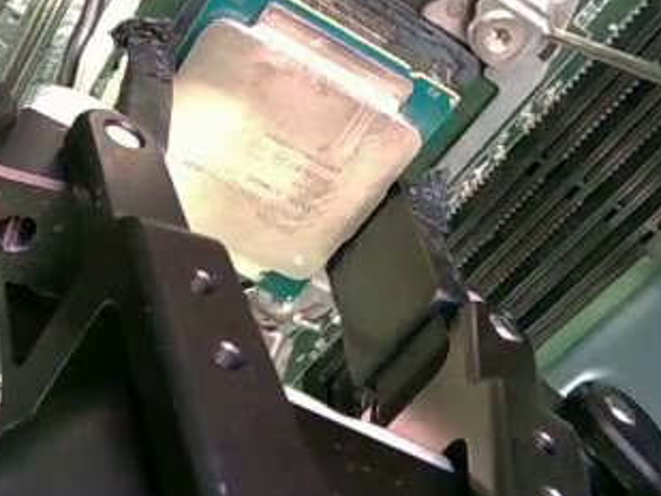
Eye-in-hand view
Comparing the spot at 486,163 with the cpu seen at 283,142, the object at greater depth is the spot at 486,163.
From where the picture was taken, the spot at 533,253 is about 186 millimetres away.
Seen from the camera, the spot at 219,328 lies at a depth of 80 millimetres.
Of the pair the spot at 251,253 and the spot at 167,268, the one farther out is the spot at 251,253.
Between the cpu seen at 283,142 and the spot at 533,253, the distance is 68 millimetres.
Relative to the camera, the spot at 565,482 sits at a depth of 94 millimetres.
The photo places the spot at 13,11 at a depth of 144 millimetres.
